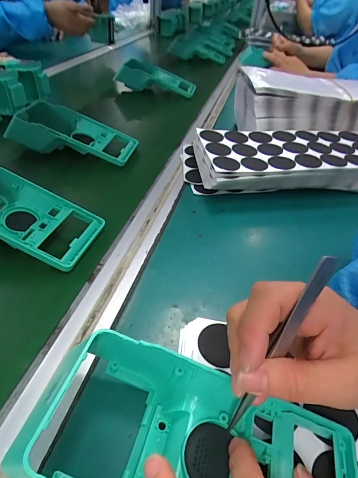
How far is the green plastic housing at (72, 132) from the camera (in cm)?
49.0
